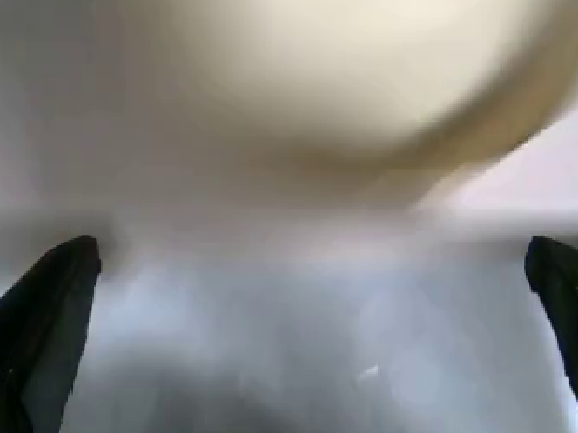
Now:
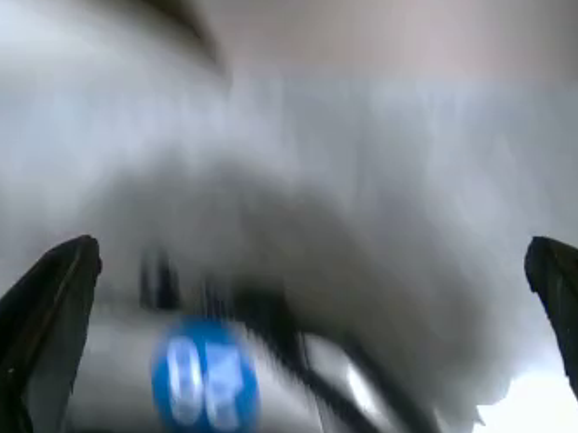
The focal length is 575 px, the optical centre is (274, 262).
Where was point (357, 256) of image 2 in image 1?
out of view
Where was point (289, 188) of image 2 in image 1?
[209, 392]
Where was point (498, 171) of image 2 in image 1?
[434, 351]
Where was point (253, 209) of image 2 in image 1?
[170, 420]
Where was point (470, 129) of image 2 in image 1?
[397, 310]
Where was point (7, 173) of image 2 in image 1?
out of view
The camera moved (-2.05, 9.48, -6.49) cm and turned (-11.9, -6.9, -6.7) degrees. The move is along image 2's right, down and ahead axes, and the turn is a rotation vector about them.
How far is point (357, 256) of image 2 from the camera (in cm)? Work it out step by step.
Same point in image 1: out of view, so can't triangulate
Depth by eye ≈ 68.8 cm
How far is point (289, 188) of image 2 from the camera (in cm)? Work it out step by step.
Same point in image 1: (209, 392)
Lens distortion: small
Corrected for the turn = (209, 392) rotated by (11.9, 6.9, 6.7) degrees = (272, 266)
Shift in y = 266 − 188 = 78 px
Pixels from centre = 266 − 262 = 4 px
Depth = (focal length × move down − pixels from centre × move ahead) / shift = (575 × 9.48 − 4 × (-6.49)) / 78 = (5451 − (-25.96)) / 78 = 5476.96 / 78 = 70.2 cm
